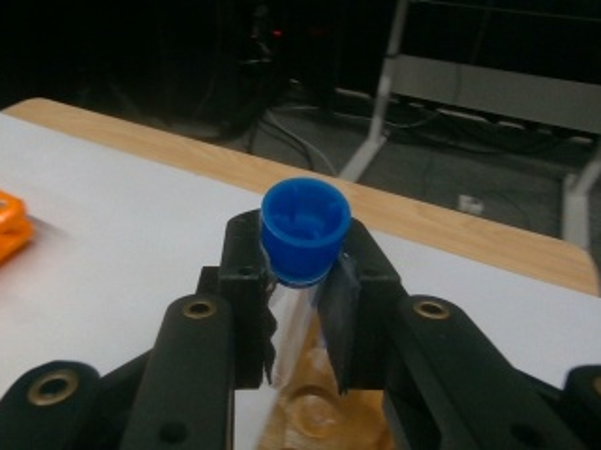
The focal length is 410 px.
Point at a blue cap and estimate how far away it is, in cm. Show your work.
Location: (305, 212)
Edges: (306, 179), (306, 285)
Apparent size = 285 - 179 = 106 px
Physical size ≈ 2.3 cm
Depth = focal length * physical size / apparent size = 410 * 2.3 / 106 = 8.9 cm
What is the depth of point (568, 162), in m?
1.624
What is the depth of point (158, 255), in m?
0.365
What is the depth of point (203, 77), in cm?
152.8
